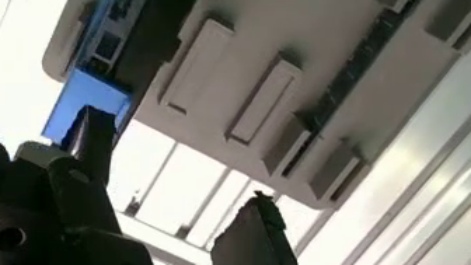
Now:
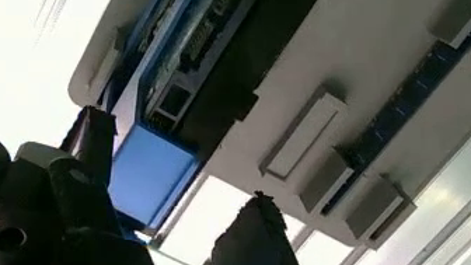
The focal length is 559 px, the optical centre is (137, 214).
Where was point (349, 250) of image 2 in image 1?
[316, 213]
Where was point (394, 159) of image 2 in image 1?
[351, 122]
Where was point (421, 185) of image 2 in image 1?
[381, 147]
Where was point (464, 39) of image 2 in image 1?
[405, 4]
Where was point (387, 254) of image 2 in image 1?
[349, 215]
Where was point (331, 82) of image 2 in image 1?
[288, 50]
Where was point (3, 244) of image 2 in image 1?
on the gripper
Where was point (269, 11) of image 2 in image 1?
out of view
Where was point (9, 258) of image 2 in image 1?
on the gripper
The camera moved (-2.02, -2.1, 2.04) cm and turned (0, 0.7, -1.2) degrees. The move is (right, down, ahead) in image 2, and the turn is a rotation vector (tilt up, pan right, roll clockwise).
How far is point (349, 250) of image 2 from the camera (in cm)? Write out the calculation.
Match in image 1: (316, 213)
Lens distortion: small
With the camera's turn undone = (316, 213) rotated by (0, -0.7, 1.2) degrees = (308, 217)
Disparity in x = 308 - 349 = -41 px
Pixels from centre = 308 - 137 = 171 px
Depth = (focal length · move right - pixels from centre · move ahead) / disparity = (559 · (-2.02) - 171 · 2.04) / (-41) = (-1129.18 - 348.84) / (-41) = -1478.02 / (-41) = 36.0 cm
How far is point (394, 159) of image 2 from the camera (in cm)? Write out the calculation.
Match in image 1: (351, 122)
Lens distortion: small
With the camera's turn undone = (351, 122) rotated by (0, -0.7, 1.2) degrees = (345, 127)
Disparity in x = 345 - 394 = -49 px
Pixels from centre = 345 - 137 = 208 px
Depth = (focal length · move right - pixels from centre · move ahead) / disparity = (559 · (-2.02) - 208 · 2.04) / (-49) = (-1129.18 - 424.32) / (-49) = -1553.5 / (-49) = 31.7 cm
